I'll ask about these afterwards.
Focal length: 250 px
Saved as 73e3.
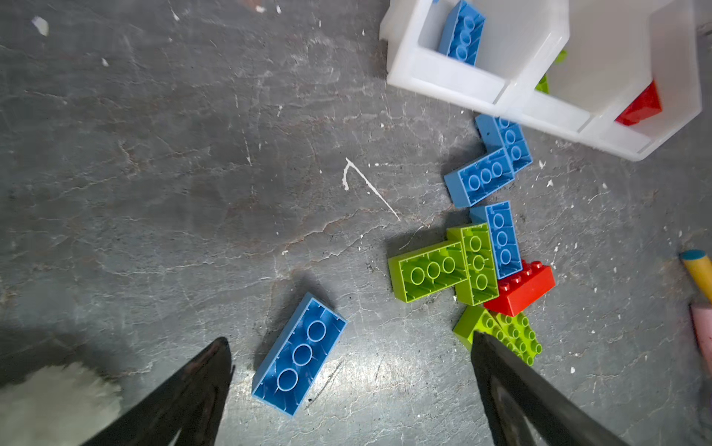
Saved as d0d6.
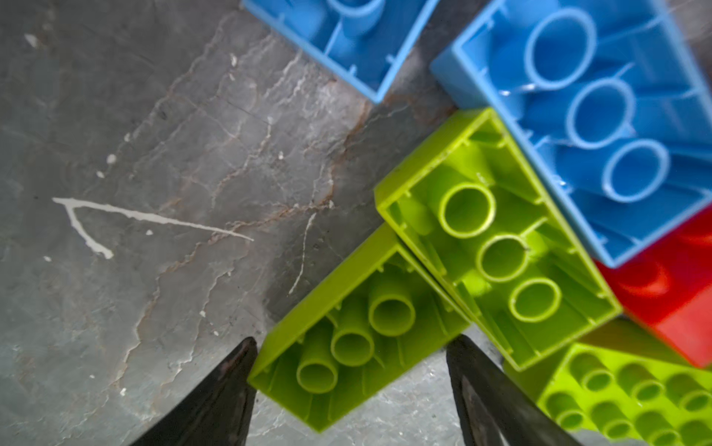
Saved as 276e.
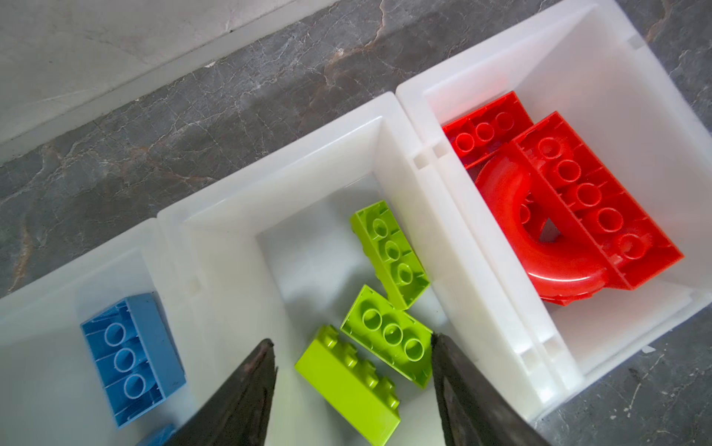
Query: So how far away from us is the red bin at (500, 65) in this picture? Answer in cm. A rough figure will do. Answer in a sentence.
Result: It's 13 centimetres away.
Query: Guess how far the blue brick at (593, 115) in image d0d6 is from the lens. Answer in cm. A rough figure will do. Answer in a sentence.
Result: I'd say 6 centimetres.
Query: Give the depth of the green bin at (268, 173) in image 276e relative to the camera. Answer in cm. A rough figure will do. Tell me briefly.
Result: 11 centimetres or so.
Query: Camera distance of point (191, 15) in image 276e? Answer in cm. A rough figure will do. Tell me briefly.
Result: Somewhere near 21 centimetres.
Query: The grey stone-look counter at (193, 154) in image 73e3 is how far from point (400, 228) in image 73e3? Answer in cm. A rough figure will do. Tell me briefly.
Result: Somewhere around 17 centimetres.
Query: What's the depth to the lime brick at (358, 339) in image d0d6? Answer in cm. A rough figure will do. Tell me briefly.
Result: About 8 centimetres from the camera.
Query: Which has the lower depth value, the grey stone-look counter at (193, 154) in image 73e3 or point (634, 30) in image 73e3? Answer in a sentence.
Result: It looks like the grey stone-look counter at (193, 154) in image 73e3 is nearer.
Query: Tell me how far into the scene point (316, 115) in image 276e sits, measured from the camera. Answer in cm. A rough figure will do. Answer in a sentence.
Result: Its depth is about 20 centimetres.
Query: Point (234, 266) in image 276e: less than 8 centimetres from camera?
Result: no
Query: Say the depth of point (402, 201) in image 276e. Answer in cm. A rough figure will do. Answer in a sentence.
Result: I'd estimate 15 centimetres.
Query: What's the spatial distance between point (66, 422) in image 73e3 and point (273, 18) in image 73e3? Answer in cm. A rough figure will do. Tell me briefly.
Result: About 26 centimetres, straight-line.
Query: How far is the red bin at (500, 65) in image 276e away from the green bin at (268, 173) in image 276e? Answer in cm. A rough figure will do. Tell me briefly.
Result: Straight line: 13 centimetres.
